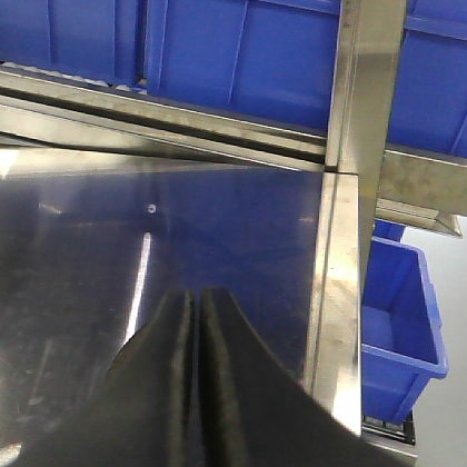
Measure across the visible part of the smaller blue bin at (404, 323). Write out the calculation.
Physical size ≈ 38.4 cm
Endpoints: (404, 246), (404, 418)
Apparent size = 418 - 246 = 172 px
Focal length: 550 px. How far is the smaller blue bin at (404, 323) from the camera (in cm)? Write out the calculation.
Depth = focal length × physical size / apparent size = 550 × 38.4 / 172 = 122.8 cm
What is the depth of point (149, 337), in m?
0.09
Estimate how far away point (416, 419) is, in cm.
130.0
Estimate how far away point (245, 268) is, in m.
0.50
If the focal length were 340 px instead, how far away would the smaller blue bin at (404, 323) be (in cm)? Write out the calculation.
Depth = focal length × physical size / apparent size = 340 × 38.4 / 172 = 75.9 cm
